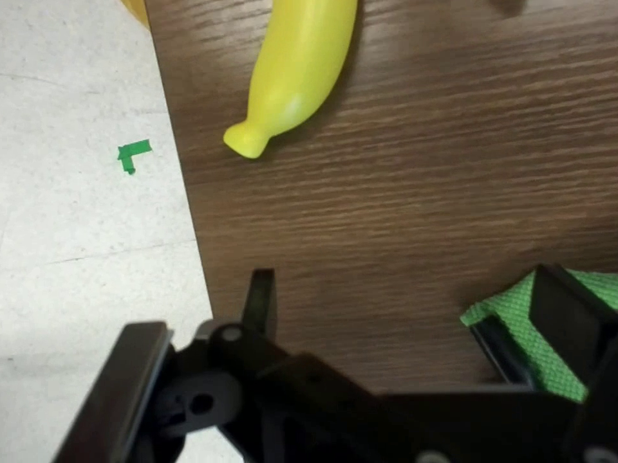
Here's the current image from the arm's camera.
**Question:** Give me the range from the camera to the yellow banana near 301,64. Use cm. Spell it out.
**Answer:** Seventeen centimetres.

**Question:** Give the depth of the point at 260,179 relative to the camera. Use cm. Spell it out.
**Answer:** Twenty-one centimetres.

**Question:** Guess how far the point at 456,218 is from the lens. Use cm. Spell it out.
**Answer:** Twenty centimetres.

